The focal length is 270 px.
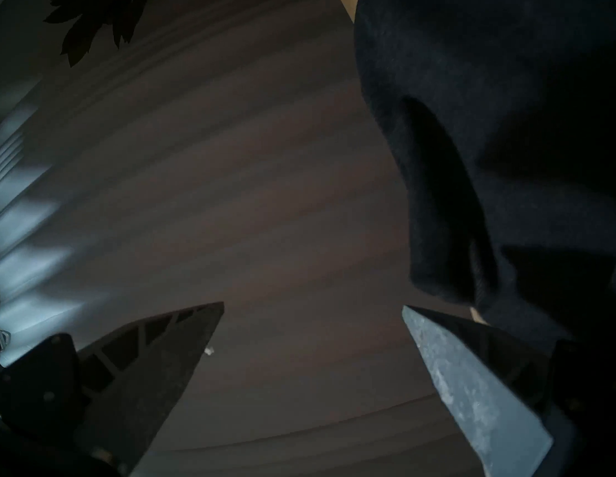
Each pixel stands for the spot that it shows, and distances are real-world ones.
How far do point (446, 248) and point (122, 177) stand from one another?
1.099 m

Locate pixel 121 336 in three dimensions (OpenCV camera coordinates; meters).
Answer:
(-0.055, 0.029, 0.073)

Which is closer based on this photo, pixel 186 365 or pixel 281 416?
pixel 186 365

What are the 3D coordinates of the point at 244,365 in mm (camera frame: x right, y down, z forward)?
(-207, 416, 858)

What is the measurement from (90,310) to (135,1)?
45.40 inches

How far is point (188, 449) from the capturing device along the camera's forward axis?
2.892ft

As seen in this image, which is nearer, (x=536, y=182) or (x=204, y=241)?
(x=536, y=182)

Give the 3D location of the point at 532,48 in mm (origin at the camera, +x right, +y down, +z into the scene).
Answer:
(69, -58, 63)

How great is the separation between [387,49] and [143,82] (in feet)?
3.666

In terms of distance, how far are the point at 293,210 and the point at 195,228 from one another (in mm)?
335

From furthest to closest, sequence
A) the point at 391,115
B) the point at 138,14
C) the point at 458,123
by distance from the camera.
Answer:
1. the point at 138,14
2. the point at 391,115
3. the point at 458,123

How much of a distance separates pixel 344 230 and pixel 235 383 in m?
0.618

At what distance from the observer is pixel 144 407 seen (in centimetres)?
6.2

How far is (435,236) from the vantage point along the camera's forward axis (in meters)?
0.133

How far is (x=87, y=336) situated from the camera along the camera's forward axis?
95.7 centimetres

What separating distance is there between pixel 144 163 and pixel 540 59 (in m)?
1.077

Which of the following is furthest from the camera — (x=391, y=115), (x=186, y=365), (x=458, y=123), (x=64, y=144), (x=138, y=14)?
(x=64, y=144)

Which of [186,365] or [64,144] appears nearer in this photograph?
[186,365]

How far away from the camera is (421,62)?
0.404 feet

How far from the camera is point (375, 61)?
0.530ft

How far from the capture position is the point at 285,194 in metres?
0.837

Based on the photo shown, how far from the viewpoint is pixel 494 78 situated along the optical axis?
0.084 meters

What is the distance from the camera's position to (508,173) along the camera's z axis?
97 millimetres
